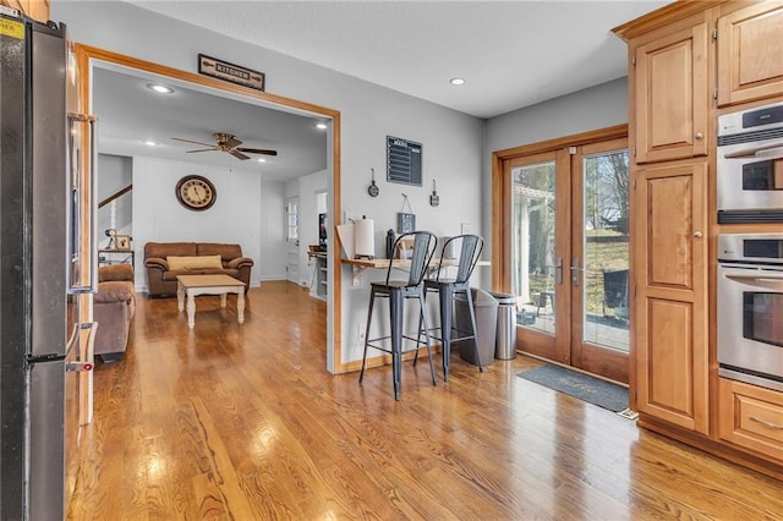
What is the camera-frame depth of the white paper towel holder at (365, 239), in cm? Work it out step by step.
Edges: (364, 215), (364, 257)
Real size parallel to the image plane ≈ 33.9 cm
Size in pixels = 257 - 215 = 42 px
Focal length ≈ 380 px
Distance from the camera = focal length × real size / size in pixels = 380 × 33.9 / 42 = 306.7 cm
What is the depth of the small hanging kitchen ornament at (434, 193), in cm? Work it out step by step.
Edges: (434, 179), (434, 207)
Real size parallel to the image plane ≈ 27.6 cm
Size in pixels = 207 - 179 = 28 px
Distance from the camera = focal length × real size / size in pixels = 380 × 27.6 / 28 = 374.6 cm
